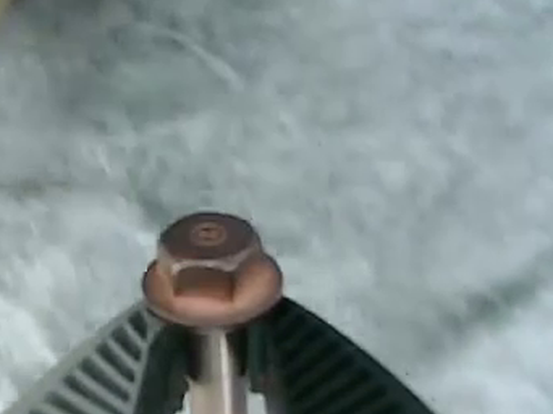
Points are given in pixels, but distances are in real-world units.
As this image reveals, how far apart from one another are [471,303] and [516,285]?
0.035ft

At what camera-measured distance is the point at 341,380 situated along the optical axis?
10.0 centimetres

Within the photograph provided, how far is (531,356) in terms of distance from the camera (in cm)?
17.7

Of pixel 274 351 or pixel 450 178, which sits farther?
pixel 450 178

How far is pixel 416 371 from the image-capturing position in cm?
17.8

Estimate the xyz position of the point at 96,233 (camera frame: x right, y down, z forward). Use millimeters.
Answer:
(-39, 6, 158)

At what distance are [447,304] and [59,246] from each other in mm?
88

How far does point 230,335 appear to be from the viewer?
0.361 feet

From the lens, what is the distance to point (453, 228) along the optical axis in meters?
0.159

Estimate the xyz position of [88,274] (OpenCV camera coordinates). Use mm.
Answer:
(-42, 15, 162)

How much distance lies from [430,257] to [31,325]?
0.092 meters

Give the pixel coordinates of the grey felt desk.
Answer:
[536,73]

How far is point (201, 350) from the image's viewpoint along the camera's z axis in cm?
11.1

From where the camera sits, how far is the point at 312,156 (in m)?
0.151

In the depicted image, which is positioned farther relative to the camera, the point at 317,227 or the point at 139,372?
the point at 317,227

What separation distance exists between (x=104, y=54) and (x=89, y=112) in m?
0.012

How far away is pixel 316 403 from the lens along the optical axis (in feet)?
0.318

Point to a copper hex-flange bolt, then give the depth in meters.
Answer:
(215, 270), 0.107 meters
